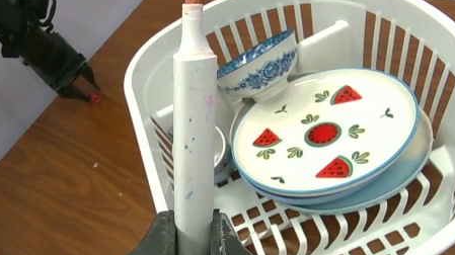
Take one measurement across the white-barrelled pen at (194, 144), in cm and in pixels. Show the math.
Real size ≈ 1.2 cm
Opposite edges: (173, 144), (214, 144)
Size in pixels = 214 - 173 = 41 px
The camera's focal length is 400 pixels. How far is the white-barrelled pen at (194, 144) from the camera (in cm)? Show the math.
Depth = focal length · real size / size in pixels = 400 · 1.2 / 41 = 11.7 cm
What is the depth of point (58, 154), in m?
0.72
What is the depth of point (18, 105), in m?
0.80
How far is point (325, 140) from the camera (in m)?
0.44
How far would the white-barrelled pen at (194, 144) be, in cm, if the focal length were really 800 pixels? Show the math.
Depth = focal length · real size / size in pixels = 800 · 1.2 / 41 = 23.4 cm
